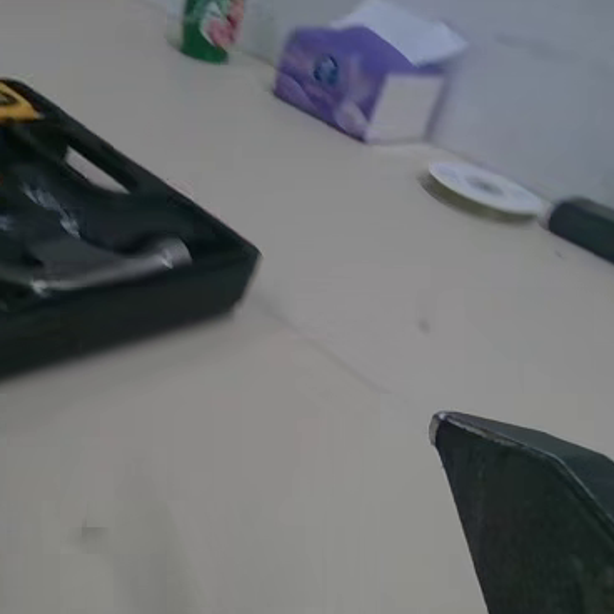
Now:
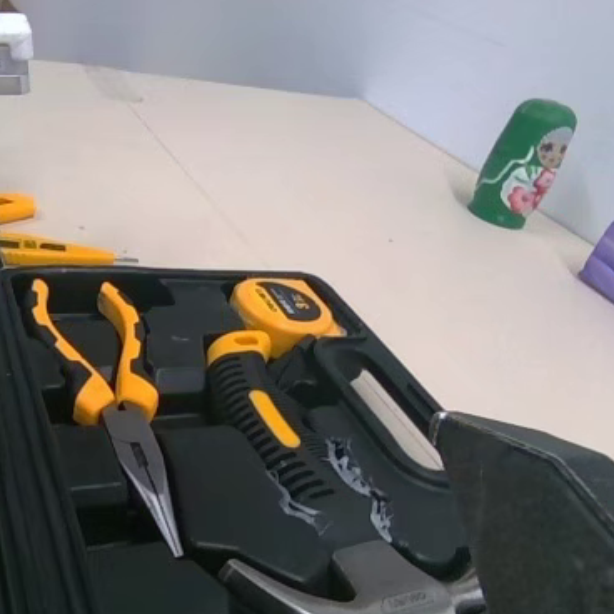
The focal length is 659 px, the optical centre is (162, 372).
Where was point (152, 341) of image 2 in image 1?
out of view
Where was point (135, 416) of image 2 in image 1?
out of view
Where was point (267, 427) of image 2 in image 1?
out of view
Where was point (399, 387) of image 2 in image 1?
[92, 148]
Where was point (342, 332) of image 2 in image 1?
[40, 116]
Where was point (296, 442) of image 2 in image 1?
out of view
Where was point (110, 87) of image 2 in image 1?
out of view
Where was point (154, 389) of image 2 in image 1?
out of view
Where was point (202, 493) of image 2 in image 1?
out of view
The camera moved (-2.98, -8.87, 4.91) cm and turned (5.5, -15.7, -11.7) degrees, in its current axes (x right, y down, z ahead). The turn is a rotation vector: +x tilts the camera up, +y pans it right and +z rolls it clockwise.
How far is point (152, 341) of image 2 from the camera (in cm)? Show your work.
Match in image 1: out of view, so can't triangulate
Estimated depth ≈ 29.7 cm
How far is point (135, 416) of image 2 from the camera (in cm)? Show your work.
Match in image 1: out of view, so can't triangulate
Estimated depth ≈ 25.7 cm
